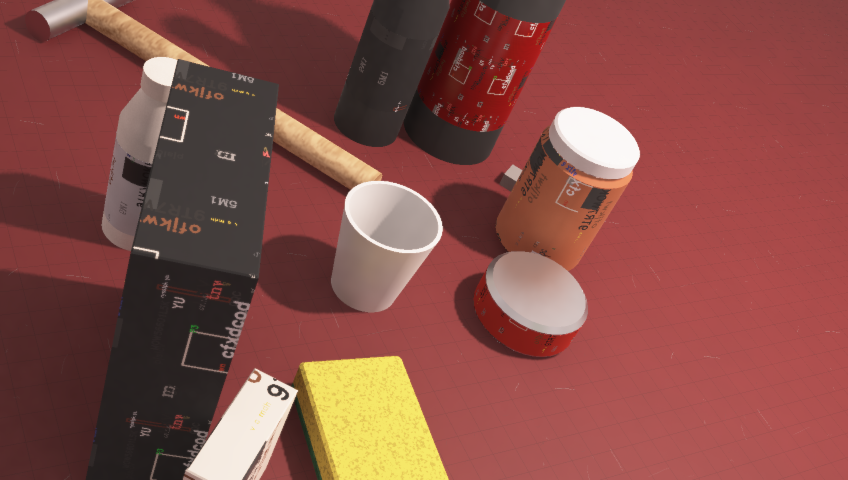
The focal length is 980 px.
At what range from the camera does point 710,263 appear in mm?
913

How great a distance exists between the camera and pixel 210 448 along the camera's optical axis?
502mm

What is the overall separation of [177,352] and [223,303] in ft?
0.141

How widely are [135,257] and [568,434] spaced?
0.379 metres

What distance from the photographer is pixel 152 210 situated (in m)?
0.450

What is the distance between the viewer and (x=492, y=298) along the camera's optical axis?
732 millimetres

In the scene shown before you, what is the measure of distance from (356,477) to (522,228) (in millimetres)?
288

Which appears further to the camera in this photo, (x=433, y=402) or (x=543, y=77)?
(x=543, y=77)

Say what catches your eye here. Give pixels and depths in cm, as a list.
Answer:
- can (530, 304): 73.4 cm
- cup (371, 262): 67.7 cm

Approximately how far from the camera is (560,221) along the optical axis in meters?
0.777

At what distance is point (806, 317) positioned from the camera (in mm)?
903

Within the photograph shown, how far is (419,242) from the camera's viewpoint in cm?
72.0

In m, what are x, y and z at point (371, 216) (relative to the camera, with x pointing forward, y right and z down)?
(0.727, -0.039, -0.017)

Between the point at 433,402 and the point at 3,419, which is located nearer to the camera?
the point at 3,419

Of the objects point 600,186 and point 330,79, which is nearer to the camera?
point 600,186

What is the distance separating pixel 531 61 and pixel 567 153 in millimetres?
122

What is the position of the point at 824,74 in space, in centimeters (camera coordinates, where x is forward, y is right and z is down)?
(131.5, 53.7, -22.2)

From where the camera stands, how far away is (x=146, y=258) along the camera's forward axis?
432 mm
